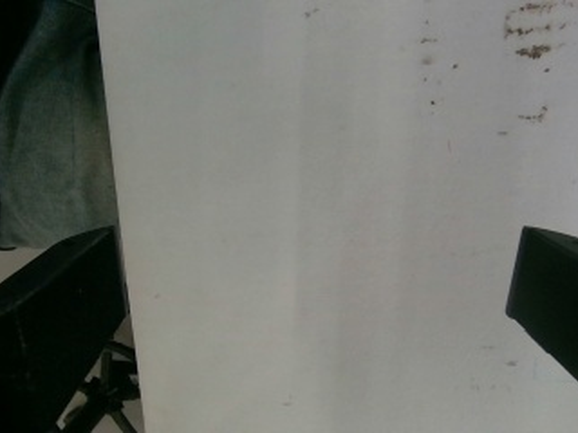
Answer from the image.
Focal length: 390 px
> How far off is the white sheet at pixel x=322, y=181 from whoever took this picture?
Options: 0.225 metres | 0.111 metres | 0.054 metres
0.225 metres
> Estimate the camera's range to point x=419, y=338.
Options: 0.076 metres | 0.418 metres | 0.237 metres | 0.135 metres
0.237 metres
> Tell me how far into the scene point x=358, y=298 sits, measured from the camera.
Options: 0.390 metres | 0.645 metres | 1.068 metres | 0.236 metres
0.236 metres
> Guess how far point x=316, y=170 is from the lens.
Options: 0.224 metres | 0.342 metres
0.224 metres
